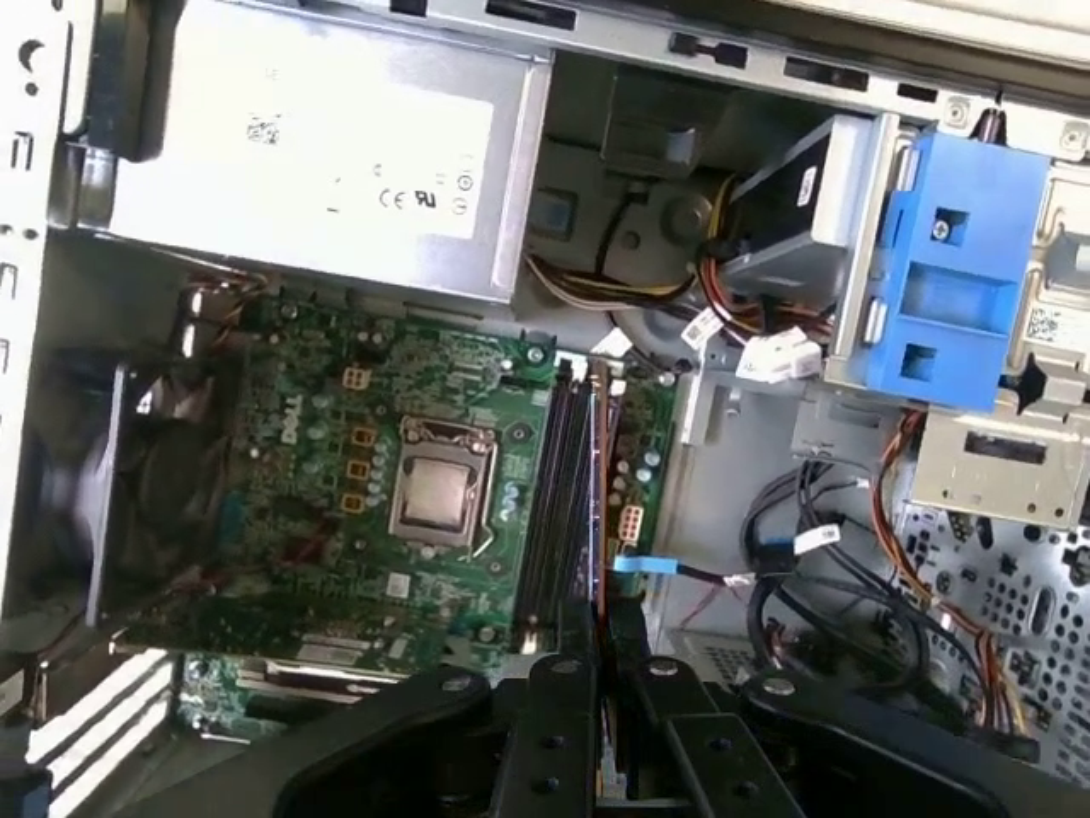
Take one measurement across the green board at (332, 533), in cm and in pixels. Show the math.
Physical span: about 17.4 cm
Opposite edges: (311, 662), (370, 316)
Apparent span = sqrt((370 - 311)^2 + (662 - 316)^2) = 351 px
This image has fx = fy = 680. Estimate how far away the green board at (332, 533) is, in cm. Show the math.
Distance from the camera = focal length * physical span / apparent span = 680 * 17.4 / 351 = 33.7 cm
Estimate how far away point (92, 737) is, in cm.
29.7
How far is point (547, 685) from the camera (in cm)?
10.8
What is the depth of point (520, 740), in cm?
8.9
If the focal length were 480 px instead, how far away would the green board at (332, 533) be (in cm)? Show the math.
Distance from the camera = focal length * physical span / apparent span = 480 * 17.4 / 351 = 23.8 cm
